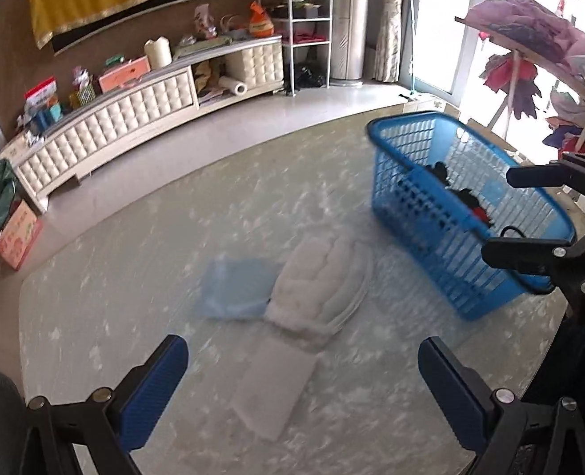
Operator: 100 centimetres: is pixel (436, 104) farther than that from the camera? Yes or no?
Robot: No
